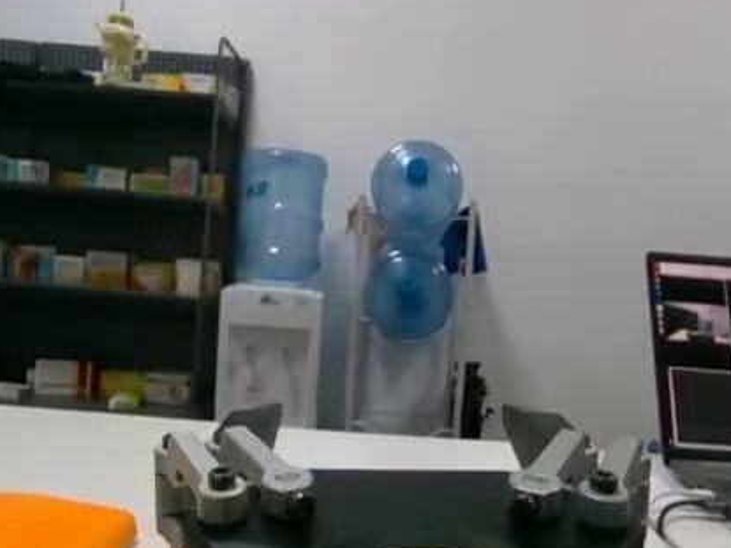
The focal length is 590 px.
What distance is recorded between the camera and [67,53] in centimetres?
203.8

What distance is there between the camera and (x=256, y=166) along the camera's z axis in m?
1.749

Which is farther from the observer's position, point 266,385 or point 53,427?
point 266,385

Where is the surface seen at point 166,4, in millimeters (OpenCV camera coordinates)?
(-700, -946, 2051)

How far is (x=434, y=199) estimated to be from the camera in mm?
1626

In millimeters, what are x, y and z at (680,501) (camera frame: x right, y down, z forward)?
(283, 204, 516)

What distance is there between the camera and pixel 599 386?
6.760ft

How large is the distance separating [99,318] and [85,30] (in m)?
1.013

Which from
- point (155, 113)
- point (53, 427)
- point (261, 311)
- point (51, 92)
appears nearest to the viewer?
point (53, 427)

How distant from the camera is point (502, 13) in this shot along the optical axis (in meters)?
2.039

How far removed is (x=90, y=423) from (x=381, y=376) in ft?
4.716

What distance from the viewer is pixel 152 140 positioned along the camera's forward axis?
2.021 m

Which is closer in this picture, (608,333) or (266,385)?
(266,385)

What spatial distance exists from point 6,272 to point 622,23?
2308mm

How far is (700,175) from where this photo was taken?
2.046m

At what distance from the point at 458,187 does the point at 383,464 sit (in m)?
1.178

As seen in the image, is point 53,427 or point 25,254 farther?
point 25,254

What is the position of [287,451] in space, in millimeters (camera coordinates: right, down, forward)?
(-84, 193, 629)

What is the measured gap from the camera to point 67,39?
205.9cm

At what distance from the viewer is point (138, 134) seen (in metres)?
2.021

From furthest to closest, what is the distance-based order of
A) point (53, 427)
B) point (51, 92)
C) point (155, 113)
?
point (155, 113), point (51, 92), point (53, 427)

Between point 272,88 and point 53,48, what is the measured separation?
0.778m

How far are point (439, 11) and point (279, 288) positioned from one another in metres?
1.131
